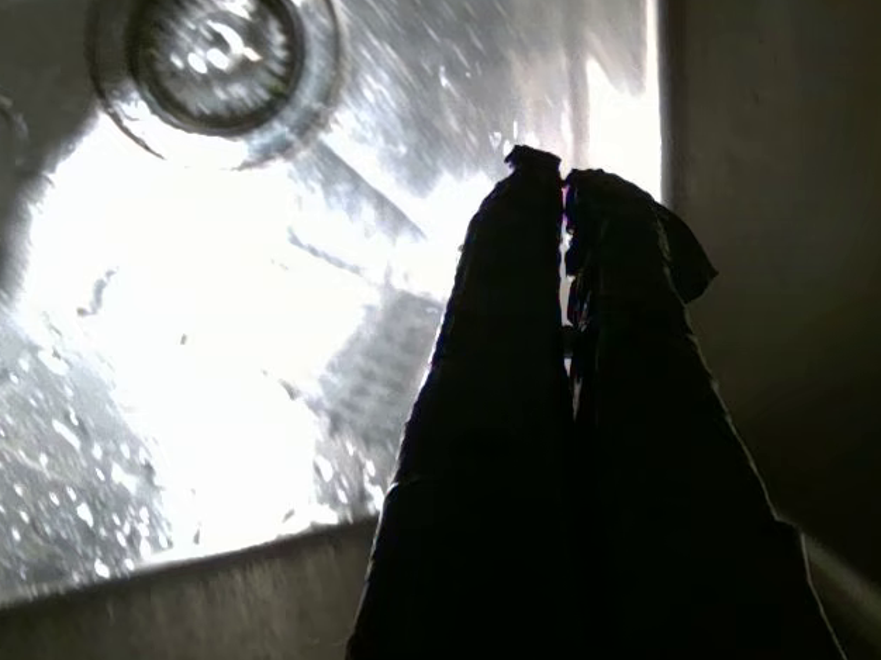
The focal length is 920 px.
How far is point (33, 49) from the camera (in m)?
0.406
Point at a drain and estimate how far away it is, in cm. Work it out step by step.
Pixel: (213, 20)
Edges: (90, 47), (335, 47)
Size in the image = 335 − 90 = 245 px
Physical size ≈ 11.2 cm
Distance = focal length × physical size / size in the image = 920 × 11.2 / 245 = 42.1 cm
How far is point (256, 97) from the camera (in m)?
0.446
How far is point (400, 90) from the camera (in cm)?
46.6
